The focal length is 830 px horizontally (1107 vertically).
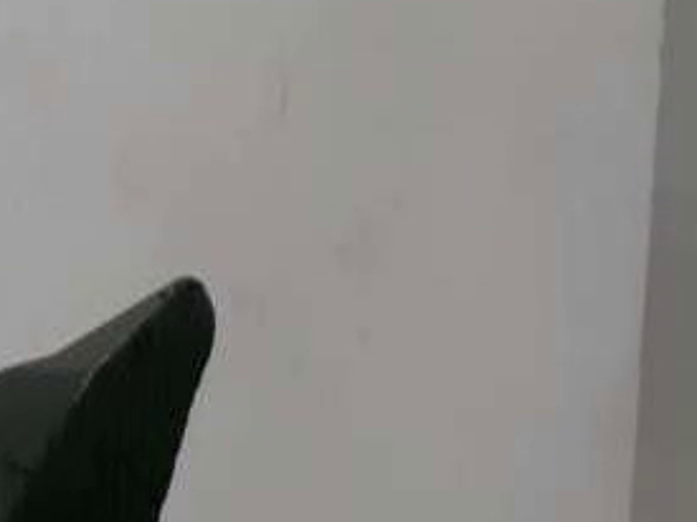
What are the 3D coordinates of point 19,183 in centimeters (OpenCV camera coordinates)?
(-17.8, -3.1, 48.3)

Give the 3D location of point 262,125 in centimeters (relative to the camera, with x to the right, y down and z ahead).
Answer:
(-4.9, -6.0, 50.3)

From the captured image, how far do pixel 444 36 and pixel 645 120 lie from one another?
0.14 meters

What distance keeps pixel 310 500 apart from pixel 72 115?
21.3 centimetres

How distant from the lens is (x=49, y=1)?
0.49 m

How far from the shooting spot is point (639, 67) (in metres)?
0.54

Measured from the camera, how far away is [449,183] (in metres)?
0.52

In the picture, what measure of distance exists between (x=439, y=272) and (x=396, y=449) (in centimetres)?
8.6

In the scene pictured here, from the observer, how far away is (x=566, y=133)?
53.1 centimetres

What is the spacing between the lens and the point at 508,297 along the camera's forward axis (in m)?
0.52

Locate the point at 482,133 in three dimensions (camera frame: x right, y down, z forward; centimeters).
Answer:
(8.7, -6.1, 52.2)

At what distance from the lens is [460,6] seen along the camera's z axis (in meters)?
0.53

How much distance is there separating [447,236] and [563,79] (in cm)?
11.4

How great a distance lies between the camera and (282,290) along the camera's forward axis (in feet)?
1.63

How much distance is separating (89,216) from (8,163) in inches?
1.85

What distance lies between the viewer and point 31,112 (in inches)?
19.17

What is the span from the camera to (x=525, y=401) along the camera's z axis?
514mm

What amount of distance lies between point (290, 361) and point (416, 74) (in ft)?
0.51
